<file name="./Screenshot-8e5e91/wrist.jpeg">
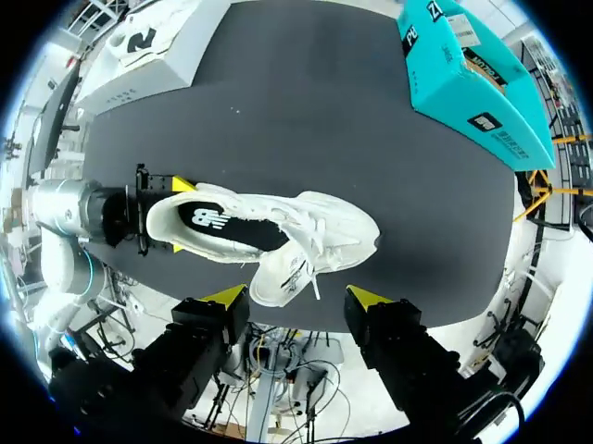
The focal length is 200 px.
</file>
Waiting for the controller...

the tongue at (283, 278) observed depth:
232 millimetres
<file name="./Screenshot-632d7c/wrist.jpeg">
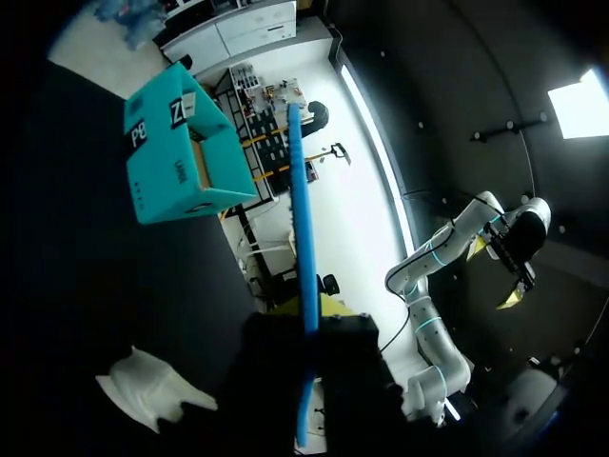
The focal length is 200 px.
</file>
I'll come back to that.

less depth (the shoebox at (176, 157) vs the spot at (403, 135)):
The shoebox at (176, 157)
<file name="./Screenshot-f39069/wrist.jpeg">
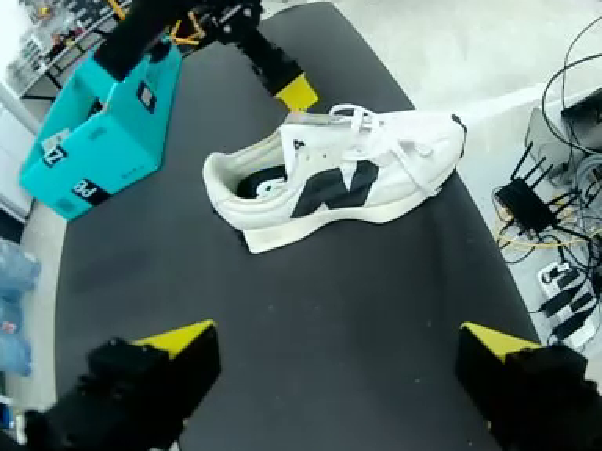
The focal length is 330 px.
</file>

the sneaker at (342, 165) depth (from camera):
316 millimetres
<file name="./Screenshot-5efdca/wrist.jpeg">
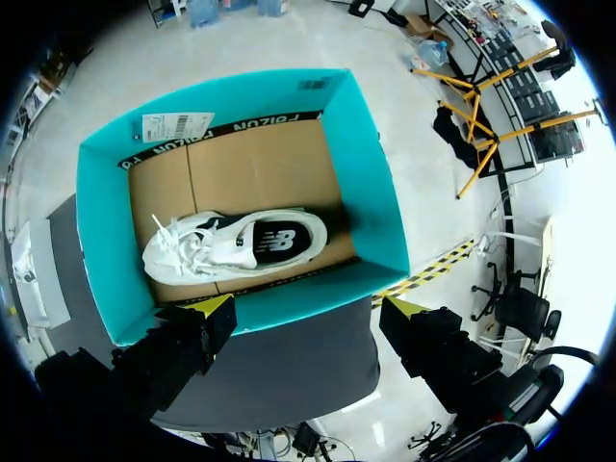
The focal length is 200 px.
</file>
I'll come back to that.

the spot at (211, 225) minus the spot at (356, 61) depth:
-1006 millimetres
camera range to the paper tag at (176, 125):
228 millimetres
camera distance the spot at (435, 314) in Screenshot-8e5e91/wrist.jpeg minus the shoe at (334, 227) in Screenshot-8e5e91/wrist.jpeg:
84 millimetres
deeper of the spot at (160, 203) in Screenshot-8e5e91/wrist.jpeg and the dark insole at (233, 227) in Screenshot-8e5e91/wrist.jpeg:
The dark insole at (233, 227) in Screenshot-8e5e91/wrist.jpeg
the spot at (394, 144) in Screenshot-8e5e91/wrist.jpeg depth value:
271 millimetres
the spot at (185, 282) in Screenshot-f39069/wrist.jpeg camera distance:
412 millimetres
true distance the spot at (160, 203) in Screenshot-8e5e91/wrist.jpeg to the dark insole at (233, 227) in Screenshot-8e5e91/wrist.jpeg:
101 millimetres
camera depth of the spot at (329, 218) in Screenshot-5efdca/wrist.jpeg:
356 millimetres
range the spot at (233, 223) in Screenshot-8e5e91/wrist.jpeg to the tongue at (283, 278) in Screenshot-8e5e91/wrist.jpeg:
96 millimetres
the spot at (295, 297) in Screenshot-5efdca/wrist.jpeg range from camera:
247 millimetres
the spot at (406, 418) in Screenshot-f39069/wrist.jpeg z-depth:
258 millimetres
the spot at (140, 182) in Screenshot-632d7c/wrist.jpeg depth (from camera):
250 millimetres
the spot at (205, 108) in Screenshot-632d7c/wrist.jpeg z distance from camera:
438 millimetres
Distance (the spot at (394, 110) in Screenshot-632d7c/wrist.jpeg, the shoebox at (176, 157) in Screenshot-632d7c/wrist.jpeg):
3561 millimetres
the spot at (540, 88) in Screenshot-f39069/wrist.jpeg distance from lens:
1205 millimetres
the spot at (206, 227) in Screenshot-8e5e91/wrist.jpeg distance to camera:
249 millimetres
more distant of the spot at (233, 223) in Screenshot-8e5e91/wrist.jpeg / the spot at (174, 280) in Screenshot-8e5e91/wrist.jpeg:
The spot at (174, 280) in Screenshot-8e5e91/wrist.jpeg
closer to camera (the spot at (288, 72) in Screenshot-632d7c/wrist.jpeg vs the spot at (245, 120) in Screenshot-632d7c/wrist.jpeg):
The spot at (245, 120) in Screenshot-632d7c/wrist.jpeg
